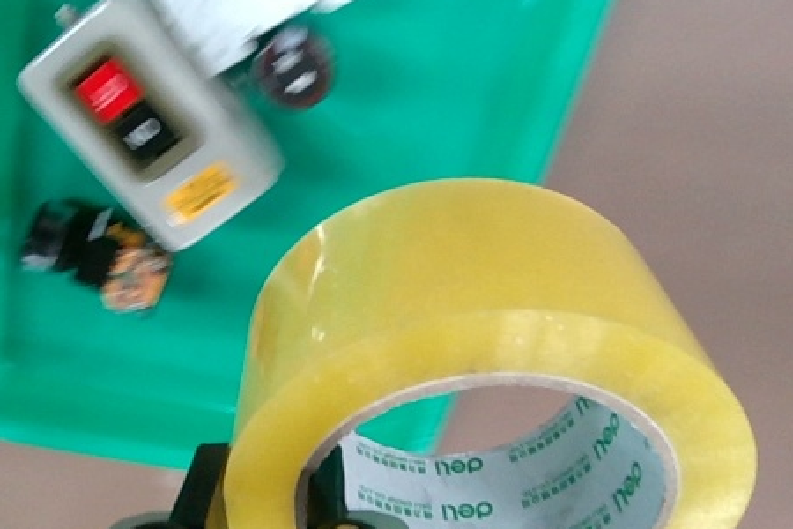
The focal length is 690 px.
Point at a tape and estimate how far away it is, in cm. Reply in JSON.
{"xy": [460, 283], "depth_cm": 11.4}
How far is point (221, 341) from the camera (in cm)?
37.2
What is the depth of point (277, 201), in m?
0.34
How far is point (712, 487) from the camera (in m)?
0.13
